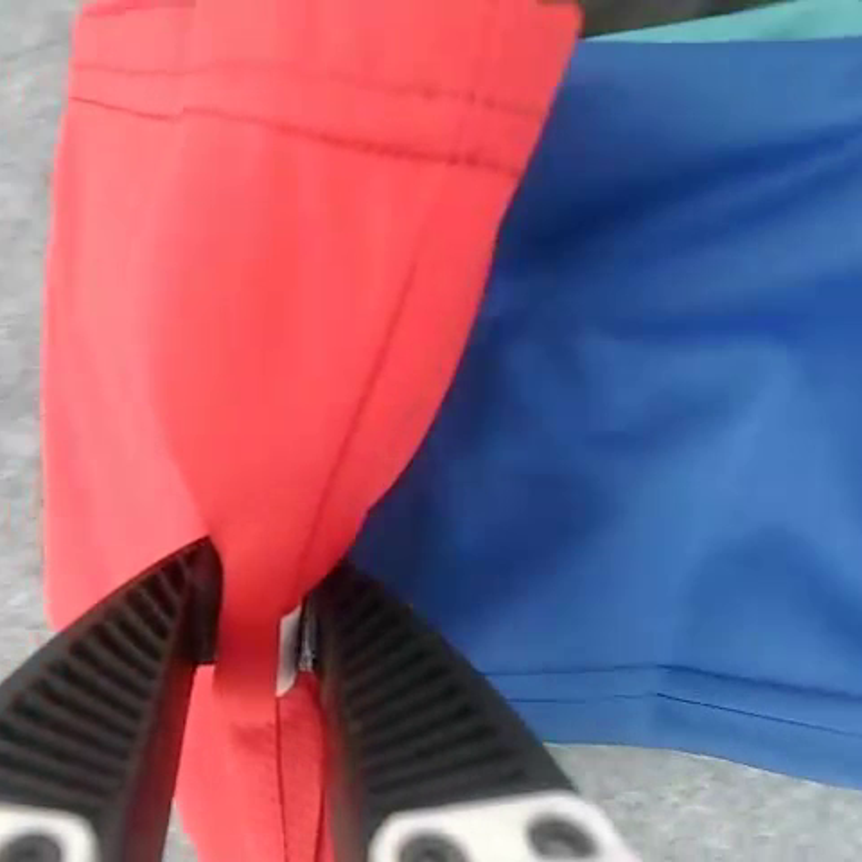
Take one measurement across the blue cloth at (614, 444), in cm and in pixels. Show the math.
Physical size ≈ 15.3 cm
Edge pixels: (614, 43), (614, 742)
Size in the image = 742 − 43 = 699 px
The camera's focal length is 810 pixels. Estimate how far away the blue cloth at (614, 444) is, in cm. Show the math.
Distance from the camera = focal length × physical size / size in the image = 810 × 15.3 / 699 = 17.7 cm
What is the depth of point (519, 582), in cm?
18.9
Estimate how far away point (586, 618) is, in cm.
18.7
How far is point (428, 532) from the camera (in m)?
0.195
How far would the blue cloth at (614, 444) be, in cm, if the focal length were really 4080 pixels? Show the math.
Distance from the camera = focal length × physical size / size in the image = 4080 × 15.3 / 699 = 89.3 cm
